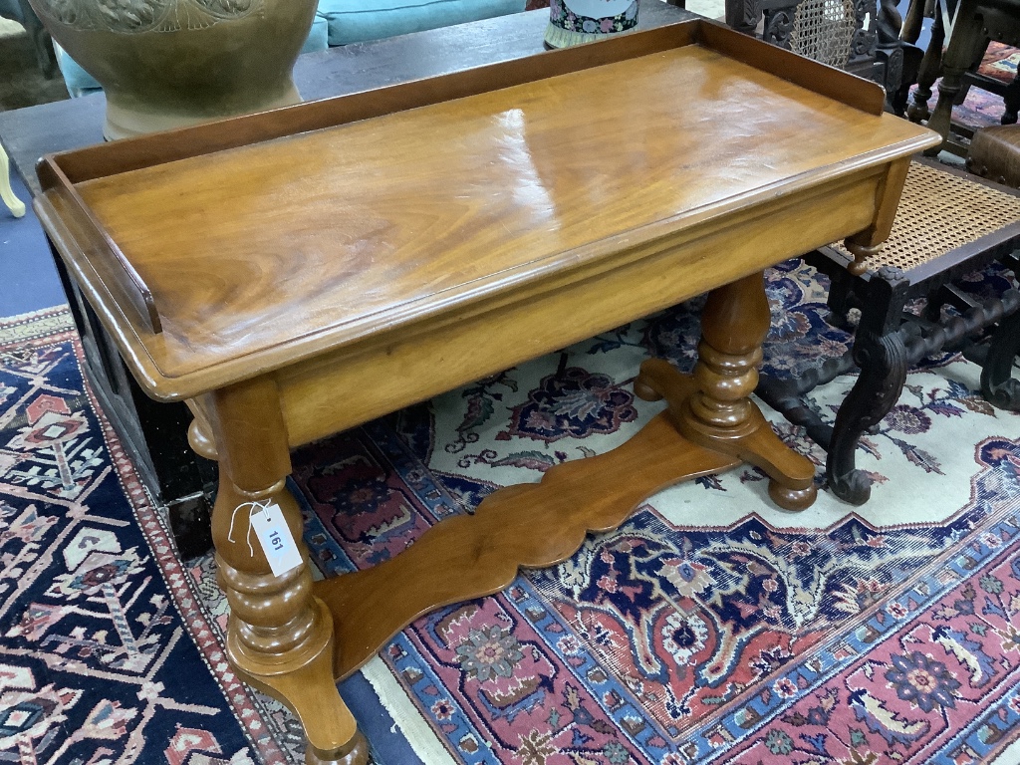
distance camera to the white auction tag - 6 feet
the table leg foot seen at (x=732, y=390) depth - 8 feet
